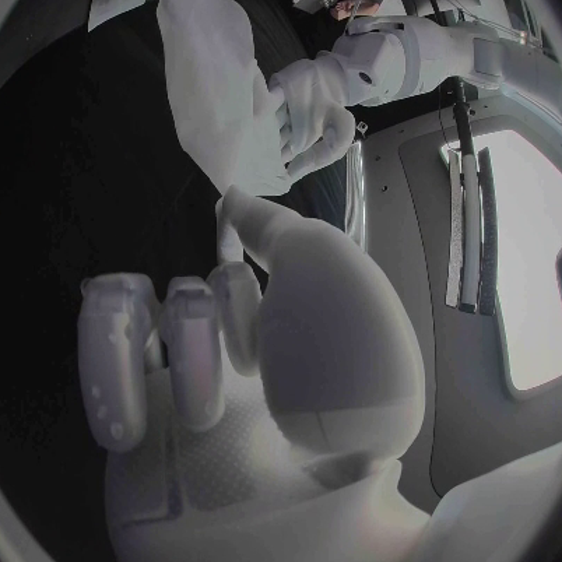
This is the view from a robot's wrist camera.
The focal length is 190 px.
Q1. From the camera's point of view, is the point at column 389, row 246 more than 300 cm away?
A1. no

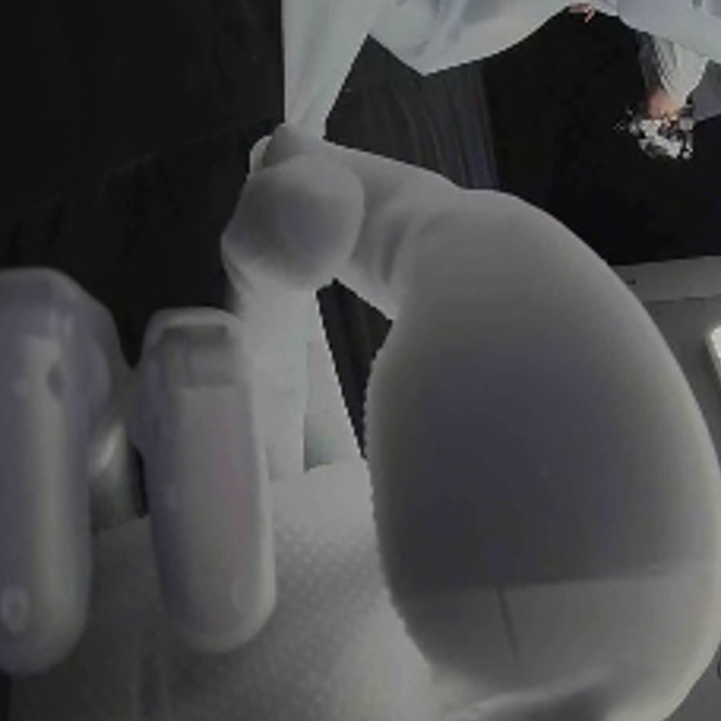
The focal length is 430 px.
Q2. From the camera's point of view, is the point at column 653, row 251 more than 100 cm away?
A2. yes

